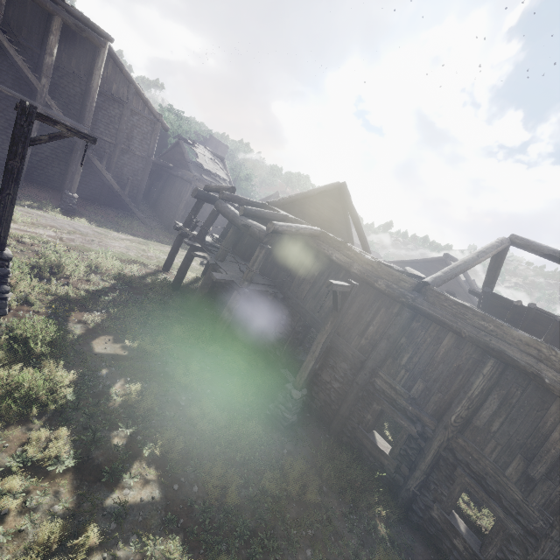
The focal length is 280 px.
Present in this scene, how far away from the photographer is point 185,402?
763 cm

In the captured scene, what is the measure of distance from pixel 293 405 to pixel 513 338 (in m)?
5.84

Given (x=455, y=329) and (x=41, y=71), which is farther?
(x=41, y=71)

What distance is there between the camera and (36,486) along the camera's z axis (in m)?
4.57

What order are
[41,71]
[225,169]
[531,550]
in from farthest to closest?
[225,169]
[41,71]
[531,550]

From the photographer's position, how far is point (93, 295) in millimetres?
10570

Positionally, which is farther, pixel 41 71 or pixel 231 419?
pixel 41 71

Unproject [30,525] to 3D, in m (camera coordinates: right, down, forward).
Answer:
(-3.65, 3.58, 4.09)

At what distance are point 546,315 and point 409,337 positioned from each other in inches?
311

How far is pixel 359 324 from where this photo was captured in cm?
944

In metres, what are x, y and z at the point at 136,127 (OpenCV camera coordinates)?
(-11.14, -11.89, 21.80)

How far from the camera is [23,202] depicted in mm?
15133

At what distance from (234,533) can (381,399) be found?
16.8 feet

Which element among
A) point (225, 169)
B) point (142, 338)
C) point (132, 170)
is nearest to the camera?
point (142, 338)

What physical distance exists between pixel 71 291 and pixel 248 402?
7318 mm

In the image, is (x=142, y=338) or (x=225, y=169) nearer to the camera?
(x=142, y=338)

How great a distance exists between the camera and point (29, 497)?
4340mm

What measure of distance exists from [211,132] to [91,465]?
190ft

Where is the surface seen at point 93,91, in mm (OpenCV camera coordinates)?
(-11707, -11817, 17547)

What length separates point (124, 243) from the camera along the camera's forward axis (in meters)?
16.6

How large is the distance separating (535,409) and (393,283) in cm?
439

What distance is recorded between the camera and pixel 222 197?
13078mm

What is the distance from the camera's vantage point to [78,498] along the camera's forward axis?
4.68m
